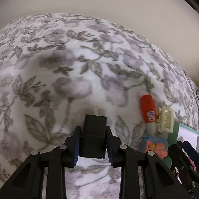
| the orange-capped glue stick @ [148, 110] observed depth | 0.153m |
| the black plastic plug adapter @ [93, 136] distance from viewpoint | 0.097m |
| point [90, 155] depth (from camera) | 0.088m |
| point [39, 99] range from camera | 0.131m |
